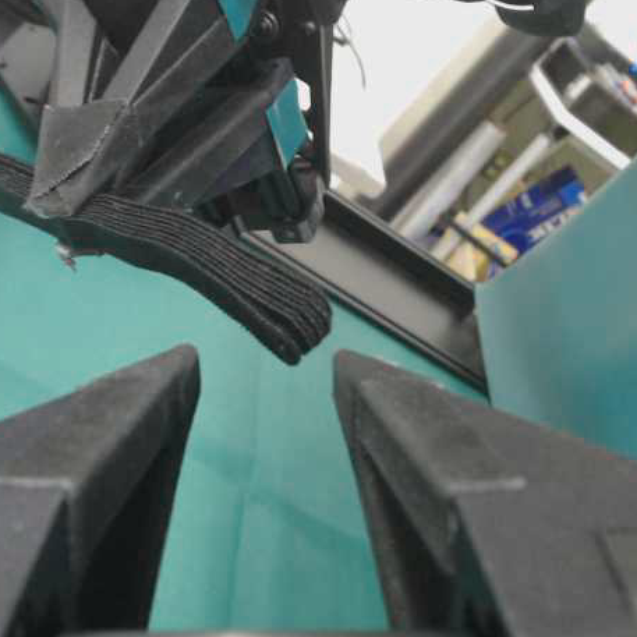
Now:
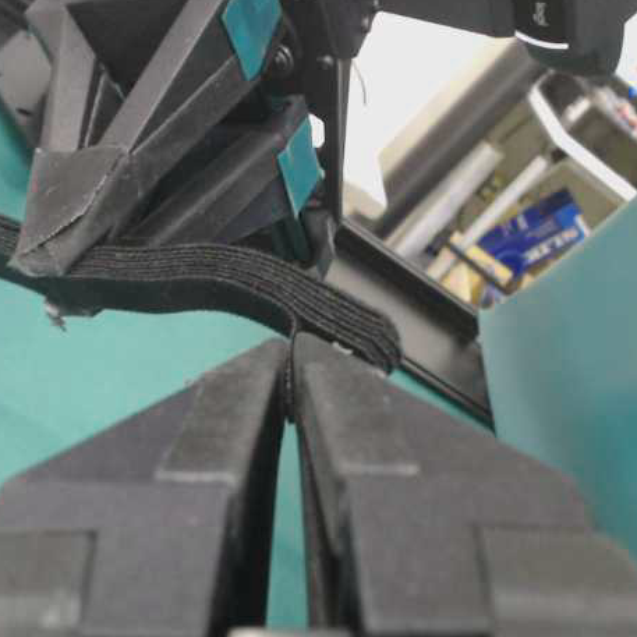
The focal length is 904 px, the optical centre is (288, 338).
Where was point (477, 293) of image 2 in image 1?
[482, 272]
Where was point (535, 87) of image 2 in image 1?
[536, 65]
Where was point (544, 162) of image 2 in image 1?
[546, 139]
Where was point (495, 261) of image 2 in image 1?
[500, 239]
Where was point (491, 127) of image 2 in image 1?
[493, 107]
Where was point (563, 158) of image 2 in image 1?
[566, 135]
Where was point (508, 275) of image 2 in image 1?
[513, 253]
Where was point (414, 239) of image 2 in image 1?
[418, 220]
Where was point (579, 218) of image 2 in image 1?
[582, 194]
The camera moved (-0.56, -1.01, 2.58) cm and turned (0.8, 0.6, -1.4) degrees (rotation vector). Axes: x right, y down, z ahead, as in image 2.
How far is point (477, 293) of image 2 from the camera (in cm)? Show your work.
In image 1: (482, 272)
Lens distortion: small
Corrected for the turn = (482, 272) rotated by (-0.8, -0.6, 1.4) degrees = (473, 289)
Shift in x = 473 - 477 = -4 px, too small to triangulate
Estimated depth ≈ 263.0 cm
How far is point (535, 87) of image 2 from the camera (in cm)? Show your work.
In image 1: (536, 65)
Lens distortion: small
Corrected for the turn = (536, 65) rotated by (-0.8, -0.6, 1.4) degrees = (531, 85)
Shift in x = 531 - 535 = -4 px, too small to triangulate
Estimated depth ≈ 263.4 cm
